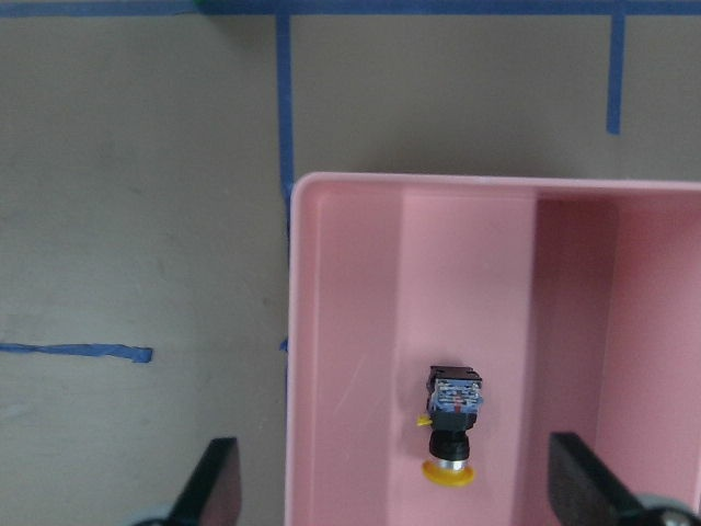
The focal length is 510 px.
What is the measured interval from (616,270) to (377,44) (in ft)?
0.776

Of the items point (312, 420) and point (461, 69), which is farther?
point (312, 420)

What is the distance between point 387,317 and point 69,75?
0.280 metres

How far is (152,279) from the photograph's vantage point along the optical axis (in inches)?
14.54

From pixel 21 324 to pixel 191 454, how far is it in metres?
0.157

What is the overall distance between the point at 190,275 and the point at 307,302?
0.290 feet

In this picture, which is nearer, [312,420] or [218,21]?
[218,21]

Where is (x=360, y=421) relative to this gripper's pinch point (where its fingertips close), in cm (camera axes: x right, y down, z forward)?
(-0.5, 6.0, 22.4)

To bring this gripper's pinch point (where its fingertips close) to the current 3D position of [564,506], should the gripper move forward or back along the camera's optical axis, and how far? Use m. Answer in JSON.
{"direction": "back", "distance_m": 0.026}

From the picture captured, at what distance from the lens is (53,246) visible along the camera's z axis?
36.5cm

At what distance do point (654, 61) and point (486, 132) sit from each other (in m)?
0.126

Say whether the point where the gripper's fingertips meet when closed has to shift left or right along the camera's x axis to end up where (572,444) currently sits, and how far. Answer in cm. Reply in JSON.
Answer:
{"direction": "right", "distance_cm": 4.7}

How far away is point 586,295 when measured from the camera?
37.7 cm

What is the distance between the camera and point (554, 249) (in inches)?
14.61

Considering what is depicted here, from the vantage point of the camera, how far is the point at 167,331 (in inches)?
14.73

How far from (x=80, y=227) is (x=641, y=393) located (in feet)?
1.340

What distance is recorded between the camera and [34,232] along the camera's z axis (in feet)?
1.192

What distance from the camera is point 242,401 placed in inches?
15.01

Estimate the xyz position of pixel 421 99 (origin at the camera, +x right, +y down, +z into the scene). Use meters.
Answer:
(0.048, -0.116, 0.356)

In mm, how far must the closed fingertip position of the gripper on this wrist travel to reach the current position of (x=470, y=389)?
208

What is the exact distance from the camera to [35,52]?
0.348 meters

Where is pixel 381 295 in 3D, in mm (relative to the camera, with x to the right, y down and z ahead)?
(22, 22, 373)

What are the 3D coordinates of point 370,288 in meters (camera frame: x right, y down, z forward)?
(0.014, 0.017, 0.372)

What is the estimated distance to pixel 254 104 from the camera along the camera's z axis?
13.97 inches
